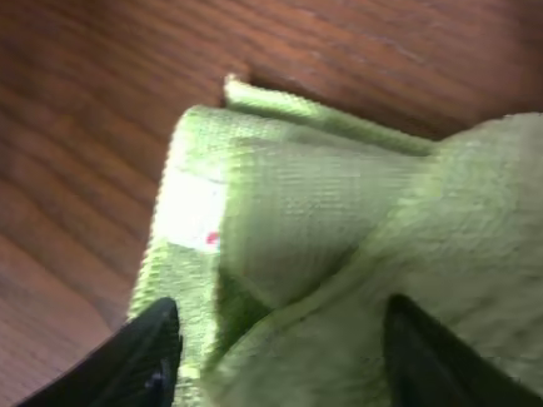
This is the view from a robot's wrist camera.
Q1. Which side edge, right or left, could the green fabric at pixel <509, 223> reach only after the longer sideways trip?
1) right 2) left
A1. 2

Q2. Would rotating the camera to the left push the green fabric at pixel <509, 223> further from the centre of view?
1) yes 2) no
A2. 1

